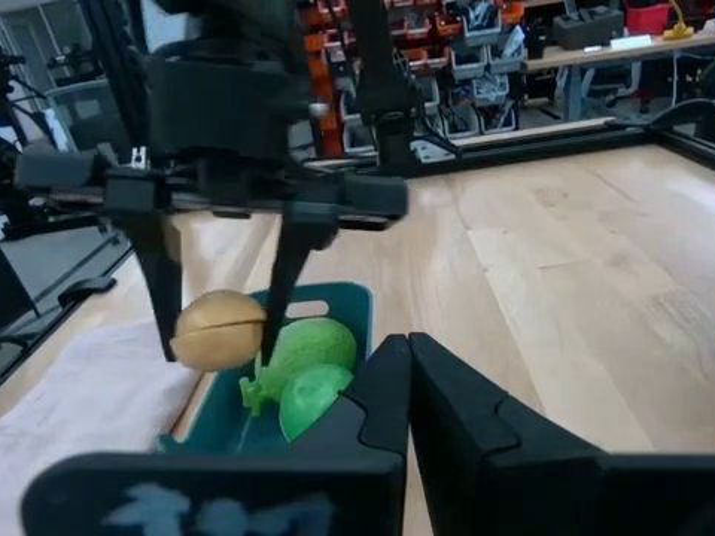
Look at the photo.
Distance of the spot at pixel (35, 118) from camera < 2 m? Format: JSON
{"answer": false}
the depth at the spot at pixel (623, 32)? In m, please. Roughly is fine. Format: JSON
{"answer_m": 2.3}
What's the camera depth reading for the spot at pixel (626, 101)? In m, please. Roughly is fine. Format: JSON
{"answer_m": 3.4}
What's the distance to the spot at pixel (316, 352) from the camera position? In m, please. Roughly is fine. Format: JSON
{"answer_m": 0.3}
